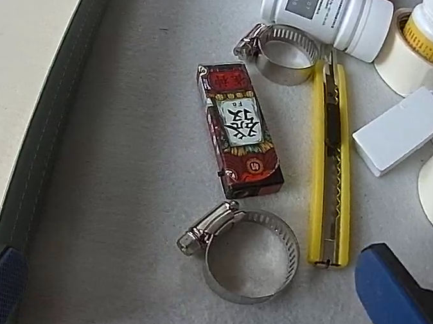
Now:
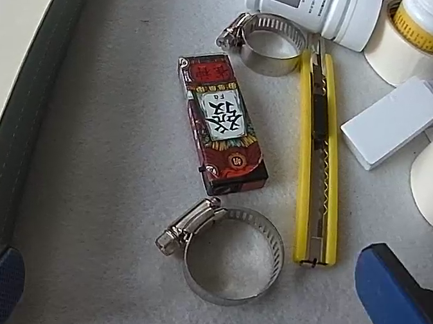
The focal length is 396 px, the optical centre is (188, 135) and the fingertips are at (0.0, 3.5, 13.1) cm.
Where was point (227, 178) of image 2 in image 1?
[246, 182]
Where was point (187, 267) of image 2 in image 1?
[207, 267]
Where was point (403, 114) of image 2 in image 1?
[412, 123]
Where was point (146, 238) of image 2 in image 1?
[166, 239]
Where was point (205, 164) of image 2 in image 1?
[225, 169]
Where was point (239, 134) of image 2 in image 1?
[257, 140]
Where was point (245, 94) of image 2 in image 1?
[262, 102]
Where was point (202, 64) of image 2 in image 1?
[220, 72]
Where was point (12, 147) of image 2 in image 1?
[39, 149]
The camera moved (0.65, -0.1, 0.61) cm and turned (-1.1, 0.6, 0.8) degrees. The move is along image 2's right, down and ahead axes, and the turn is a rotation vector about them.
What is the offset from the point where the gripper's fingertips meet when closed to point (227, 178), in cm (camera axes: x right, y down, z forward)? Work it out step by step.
Same point in image 1: (246, 182)
Lens distortion: small
Without the rotation = (246, 182) rotated by (1.1, -0.6, -0.8) degrees = (242, 173)
Disparity in x = 242 - 227 = 15 px
Pixels from centre = 242 - 188 = 54 px
Depth = (focal length · move right - pixels from centre · move ahead) / disparity = (396 · 0.65 - 54 · 0.61) / 15 = (257.4 - 32.94) / 15 = 224.46 / 15 = 15.0 cm
Right of the camera = (x - centre x) · depth / focal length = (227 - 188) · 15.0 / 396 = 1.5 cm
Down from the camera = (y - centre y) · depth / focal length = (178 - 135) · 15.0 / 396 = 1.6 cm
From the fingertips = (right, down, depth) - fingertips = (1.5, 1.6, 15.0) - (0.0, 3.5, 13.1) = (1.5, -1.9, 1.9) cm
Would closing now pinch that exact spot? no
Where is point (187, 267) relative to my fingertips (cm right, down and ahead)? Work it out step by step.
Same point in image 1: (207, 267)
Lens distortion: small
Without the rotation = (207, 267) rotated by (1.1, -0.6, -0.8) degrees = (205, 258)
Disparity in x = 205 - 187 = 18 px
Pixels from centre = 205 - 188 = 17 px
Depth = (focal length · move right - pixels from centre · move ahead) / disparity = (396 · 0.65 - 17 · 0.61) / 18 = (257.4 - 10.37) / 18 = 247.03 / 18 = 13.7 cm
Right of the camera ≈ 0.0 cm
Down from the camera ≈ 4.8 cm
From the fingertips = (right, down, depth) - fingertips = (0.0, 4.8, 13.7) - (0.0, 3.5, 13.1) = (0.0, 1.3, 0.6) cm
Would closing now pinch that exact spot? maybe
